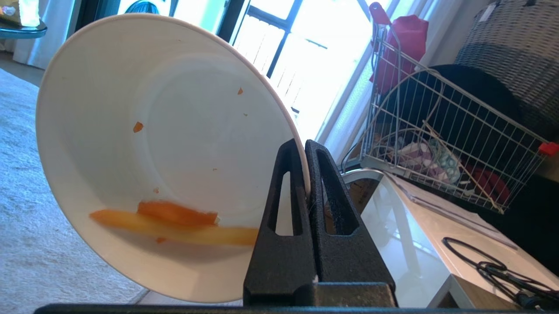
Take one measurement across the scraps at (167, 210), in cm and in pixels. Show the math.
Real size ≈ 4.3 cm
Endpoints: (138, 204), (216, 222)
Size in pixels = √((216 − 138)² + (222 − 204)²) = 80 px
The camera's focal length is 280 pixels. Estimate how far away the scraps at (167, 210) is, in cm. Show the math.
Distance from the camera = focal length × real size ÷ size in pixels = 280 × 4.3 ÷ 80 = 15.1 cm
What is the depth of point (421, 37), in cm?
85.6
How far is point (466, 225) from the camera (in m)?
0.706
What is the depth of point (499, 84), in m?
0.820
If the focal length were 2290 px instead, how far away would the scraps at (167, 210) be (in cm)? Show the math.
Distance from the camera = focal length × real size ÷ size in pixels = 2290 × 4.3 ÷ 80 = 123.1 cm
